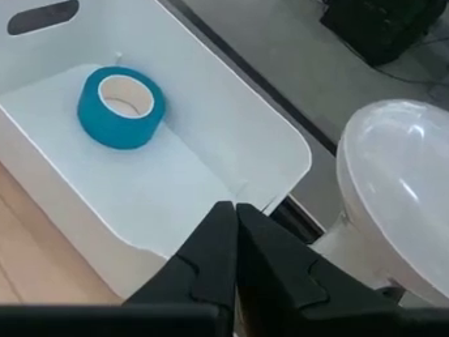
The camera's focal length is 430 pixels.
| the blue tape roll located at [123, 129] grasp width | 0.06 m |
| the blue tape roll located at [123, 129] observed depth | 0.30 m |
| range to the white bin located at [125, 201] | 0.29 m |
